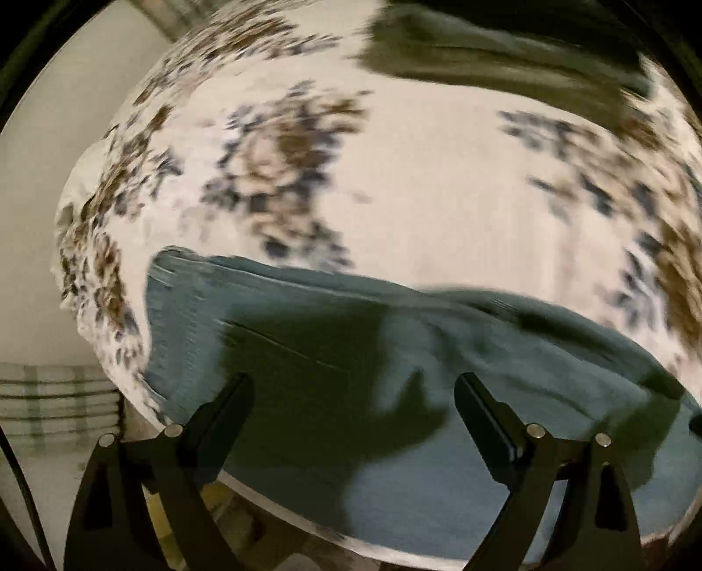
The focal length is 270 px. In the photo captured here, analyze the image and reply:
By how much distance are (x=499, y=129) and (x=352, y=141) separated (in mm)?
127

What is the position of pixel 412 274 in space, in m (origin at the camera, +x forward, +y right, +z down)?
(0.174, 0.039, -0.014)

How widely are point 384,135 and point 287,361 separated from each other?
19.7 cm

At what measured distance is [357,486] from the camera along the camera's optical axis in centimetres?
17.3

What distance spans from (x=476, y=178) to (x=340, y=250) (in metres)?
0.116

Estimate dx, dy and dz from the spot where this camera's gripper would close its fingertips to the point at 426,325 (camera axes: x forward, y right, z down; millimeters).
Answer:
(39, 48, -16)

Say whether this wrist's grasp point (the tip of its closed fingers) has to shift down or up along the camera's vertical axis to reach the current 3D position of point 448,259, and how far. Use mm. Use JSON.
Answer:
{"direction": "up", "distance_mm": 60}

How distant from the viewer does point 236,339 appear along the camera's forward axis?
0.205 metres

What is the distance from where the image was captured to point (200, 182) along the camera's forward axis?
0.785 ft

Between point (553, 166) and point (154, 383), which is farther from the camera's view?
point (154, 383)

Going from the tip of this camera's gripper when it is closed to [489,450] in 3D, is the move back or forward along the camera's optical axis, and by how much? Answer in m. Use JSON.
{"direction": "back", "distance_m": 0.057}

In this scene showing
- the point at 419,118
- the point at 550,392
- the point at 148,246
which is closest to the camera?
the point at 550,392

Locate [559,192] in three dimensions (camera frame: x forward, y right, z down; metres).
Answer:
(0.151, 0.161, -0.081)

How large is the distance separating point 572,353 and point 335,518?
235 millimetres

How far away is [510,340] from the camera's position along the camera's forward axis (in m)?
0.154

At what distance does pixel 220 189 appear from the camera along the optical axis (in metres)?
0.228

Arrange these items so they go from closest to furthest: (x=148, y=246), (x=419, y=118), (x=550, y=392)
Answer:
(x=550, y=392), (x=419, y=118), (x=148, y=246)

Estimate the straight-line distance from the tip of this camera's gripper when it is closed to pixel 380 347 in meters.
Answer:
0.049

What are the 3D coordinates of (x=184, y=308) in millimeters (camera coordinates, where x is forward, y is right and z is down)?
(222, -163, 12)

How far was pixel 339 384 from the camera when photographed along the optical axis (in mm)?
181

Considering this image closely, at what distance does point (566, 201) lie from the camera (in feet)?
0.487

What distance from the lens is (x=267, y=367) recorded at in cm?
19.5

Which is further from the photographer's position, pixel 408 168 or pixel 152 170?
pixel 152 170

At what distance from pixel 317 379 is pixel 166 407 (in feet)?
0.649

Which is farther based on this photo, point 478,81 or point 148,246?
point 148,246

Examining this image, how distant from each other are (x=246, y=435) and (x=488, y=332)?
8.25 inches

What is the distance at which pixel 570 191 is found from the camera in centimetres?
14.8
